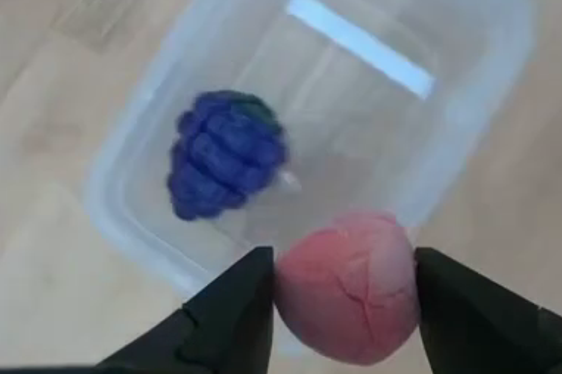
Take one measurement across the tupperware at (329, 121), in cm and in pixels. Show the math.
True span ≈ 15.6 cm
Edge pixels: (178, 26), (442, 192)
Apparent span = √((442 − 178)² + (192 − 26)²) = 312 px
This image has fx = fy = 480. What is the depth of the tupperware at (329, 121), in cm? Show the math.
Distance = focal length × true span ÷ apparent span = 480 × 15.6 ÷ 312 = 24.0 cm
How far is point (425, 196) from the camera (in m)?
0.24
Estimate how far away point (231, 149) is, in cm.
19.7
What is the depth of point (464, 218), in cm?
23.5
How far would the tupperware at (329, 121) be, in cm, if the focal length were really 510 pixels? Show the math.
Distance = focal length × true span ÷ apparent span = 510 × 15.6 ÷ 312 = 25.5 cm
